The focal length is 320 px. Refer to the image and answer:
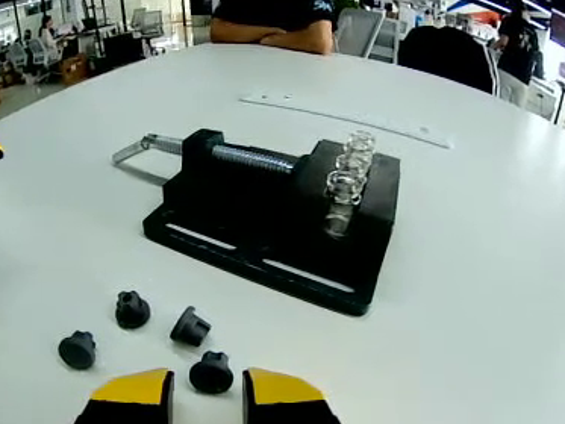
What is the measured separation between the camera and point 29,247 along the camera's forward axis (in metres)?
0.175

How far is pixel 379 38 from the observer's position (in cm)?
253.6

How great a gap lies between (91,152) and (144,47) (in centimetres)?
435.6

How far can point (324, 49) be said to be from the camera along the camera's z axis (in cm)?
84.4

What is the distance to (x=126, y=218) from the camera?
21.1cm

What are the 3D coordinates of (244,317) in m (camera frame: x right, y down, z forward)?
(-0.018, 0.054, 0.158)

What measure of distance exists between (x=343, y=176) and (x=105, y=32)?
16.095 feet

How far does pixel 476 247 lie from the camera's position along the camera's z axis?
21.8cm

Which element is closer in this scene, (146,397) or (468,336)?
(146,397)

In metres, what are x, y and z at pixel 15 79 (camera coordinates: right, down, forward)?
(-4.067, -2.237, 3.460)

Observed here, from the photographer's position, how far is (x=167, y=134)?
1.091ft

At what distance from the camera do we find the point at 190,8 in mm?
4621

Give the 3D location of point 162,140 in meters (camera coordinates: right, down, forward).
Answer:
(-0.094, -0.059, 0.239)

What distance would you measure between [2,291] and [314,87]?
1.705 feet

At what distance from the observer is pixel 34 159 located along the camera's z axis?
281 mm

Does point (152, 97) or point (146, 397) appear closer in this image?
point (146, 397)

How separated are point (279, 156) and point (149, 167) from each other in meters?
0.129

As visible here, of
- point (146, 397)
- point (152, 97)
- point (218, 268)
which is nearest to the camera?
point (146, 397)

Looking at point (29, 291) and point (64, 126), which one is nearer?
point (29, 291)

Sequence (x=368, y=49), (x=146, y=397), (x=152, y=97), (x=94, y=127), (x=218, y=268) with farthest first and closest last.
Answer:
(x=368, y=49), (x=152, y=97), (x=94, y=127), (x=218, y=268), (x=146, y=397)

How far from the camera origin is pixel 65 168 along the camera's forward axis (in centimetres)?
26.6

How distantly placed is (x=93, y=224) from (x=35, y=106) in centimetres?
47.1

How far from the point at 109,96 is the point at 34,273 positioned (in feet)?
1.380
